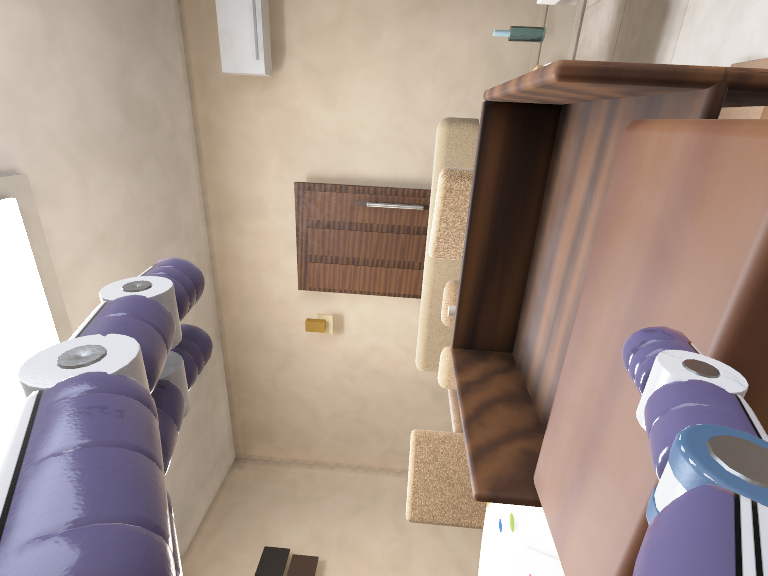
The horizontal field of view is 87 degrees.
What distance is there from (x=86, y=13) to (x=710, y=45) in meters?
3.241

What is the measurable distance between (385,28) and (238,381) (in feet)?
13.009

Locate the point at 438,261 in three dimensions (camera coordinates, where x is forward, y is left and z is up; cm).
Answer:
(313.6, -42.5, 20.7)

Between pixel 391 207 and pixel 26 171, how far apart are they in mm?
2420

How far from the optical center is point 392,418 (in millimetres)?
4835

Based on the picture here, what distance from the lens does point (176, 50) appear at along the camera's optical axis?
3.354 metres

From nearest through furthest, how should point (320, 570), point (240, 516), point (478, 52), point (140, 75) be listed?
point (140, 75)
point (478, 52)
point (320, 570)
point (240, 516)

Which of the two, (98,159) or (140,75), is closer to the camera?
(98,159)

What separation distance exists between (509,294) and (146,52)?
11.863 feet

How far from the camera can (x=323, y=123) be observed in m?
3.612

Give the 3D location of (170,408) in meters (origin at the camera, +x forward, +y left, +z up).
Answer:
(0.099, 0.053, -0.030)

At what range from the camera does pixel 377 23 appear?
10.792ft

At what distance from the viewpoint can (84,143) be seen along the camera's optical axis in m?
2.480

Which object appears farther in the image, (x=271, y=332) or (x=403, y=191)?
(x=271, y=332)

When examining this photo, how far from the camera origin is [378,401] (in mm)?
4753

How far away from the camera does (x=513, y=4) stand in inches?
125.09

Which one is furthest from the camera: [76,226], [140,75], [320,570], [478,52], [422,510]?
[320,570]

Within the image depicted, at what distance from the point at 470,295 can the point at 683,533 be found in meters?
0.416

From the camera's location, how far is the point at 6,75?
6.495 ft

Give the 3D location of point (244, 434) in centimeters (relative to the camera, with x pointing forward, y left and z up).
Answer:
(509.4, 176.6, -185.5)

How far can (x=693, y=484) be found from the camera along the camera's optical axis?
0.224 feet

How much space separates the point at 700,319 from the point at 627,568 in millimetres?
118

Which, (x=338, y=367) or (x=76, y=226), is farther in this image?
(x=338, y=367)
